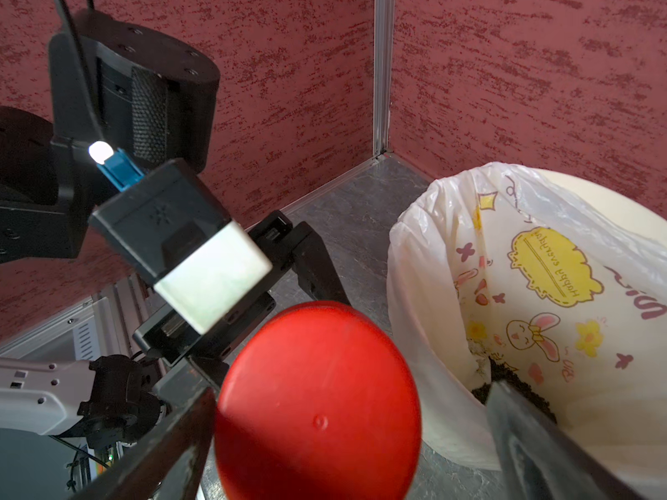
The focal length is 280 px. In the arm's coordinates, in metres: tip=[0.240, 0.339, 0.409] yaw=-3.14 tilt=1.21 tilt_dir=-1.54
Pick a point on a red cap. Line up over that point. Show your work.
Red cap: at (319, 422)
Where the gripper would land: (350, 404)
Gap right in the image ≈ -0.009 m
Gap up in the image ≈ -0.007 m
Image right, in the arm's axes = (cos(yaw), sin(yaw)) = (cos(-3.14), sin(-3.14)) = (-1.000, -0.002)
Image up, in the arm's axes = (-sin(yaw), cos(yaw)) = (0.002, -1.000)
Move = gap right × image right + gap up × image up = -0.009 × (-1.000, -0.002) + (-0.007) × (0.002, -1.000) = (0.009, 0.007) m
Target = tip + move = (0.240, 0.339) + (0.009, 0.007) = (0.249, 0.346) m
Distance to move = √(0.009² + 0.007²) = 0.011 m
Lined up to begin with (within 0.02 m)? 0.011 < 0.02, so yes
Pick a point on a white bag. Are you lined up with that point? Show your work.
White bag: at (519, 280)
Where the gripper would land: (350, 404)
Gap right in the image ≈ 0.189 m
Gap up in the image ≈ 0.176 m
Image right, in the arm's axes = (cos(yaw), sin(yaw)) = (cos(-3.14), sin(-3.14)) = (-1.000, -0.002)
Image up, in the arm's axes = (-sin(yaw), cos(yaw)) = (0.002, -1.000)
Move = gap right × image right + gap up × image up = 0.189 × (-1.000, -0.002) + 0.176 × (0.002, -1.000) = (-0.189, -0.176) m
Target = tip + move = (0.240, 0.339) + (-0.189, -0.176) = (0.051, 0.163) m
Distance to move = √((-0.189)² + (-0.176)²) = 0.258 m
Lined up (within 0.02 m)? 0.258 ≥ 0.02, so no
